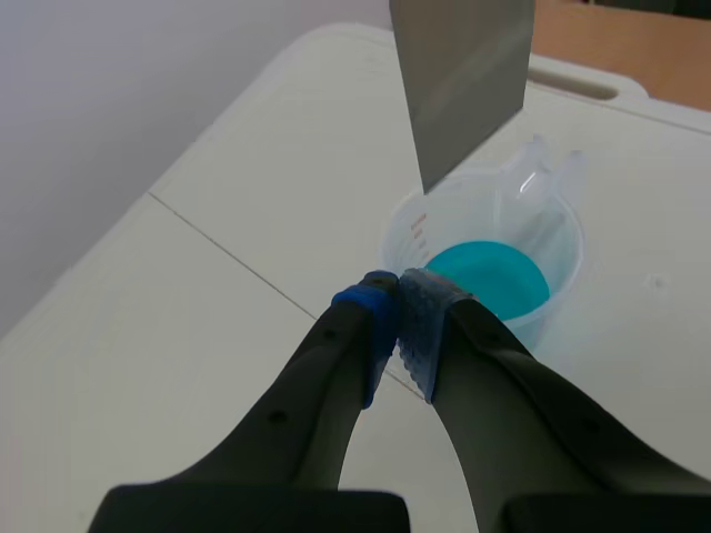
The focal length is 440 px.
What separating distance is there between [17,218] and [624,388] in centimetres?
58.7

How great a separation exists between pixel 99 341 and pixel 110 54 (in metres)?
0.312

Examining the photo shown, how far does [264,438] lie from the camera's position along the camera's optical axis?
56 mm

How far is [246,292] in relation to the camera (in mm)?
346

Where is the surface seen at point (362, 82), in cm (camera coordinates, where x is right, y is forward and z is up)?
(0.4, 41.8, 18.5)

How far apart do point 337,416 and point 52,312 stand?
430 millimetres

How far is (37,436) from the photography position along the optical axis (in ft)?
1.119

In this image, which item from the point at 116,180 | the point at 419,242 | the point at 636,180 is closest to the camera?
the point at 419,242

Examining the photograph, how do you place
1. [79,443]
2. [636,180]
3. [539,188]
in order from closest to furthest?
1. [539,188]
2. [636,180]
3. [79,443]

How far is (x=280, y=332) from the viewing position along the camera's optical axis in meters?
0.320

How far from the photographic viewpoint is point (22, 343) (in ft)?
1.290

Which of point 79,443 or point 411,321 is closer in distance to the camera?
point 411,321

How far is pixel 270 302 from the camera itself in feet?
1.100

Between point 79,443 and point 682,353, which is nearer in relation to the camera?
point 682,353

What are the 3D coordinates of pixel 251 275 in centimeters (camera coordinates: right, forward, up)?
(-8.6, 35.2, 0.0)

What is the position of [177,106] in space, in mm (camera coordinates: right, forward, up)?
(-226, 540, 211)

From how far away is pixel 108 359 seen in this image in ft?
1.169

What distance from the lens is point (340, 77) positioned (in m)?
0.431

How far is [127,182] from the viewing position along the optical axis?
544 millimetres

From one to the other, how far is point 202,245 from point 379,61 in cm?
24.5

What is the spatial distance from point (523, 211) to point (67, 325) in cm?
39.0

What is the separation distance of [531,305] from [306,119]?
278 millimetres
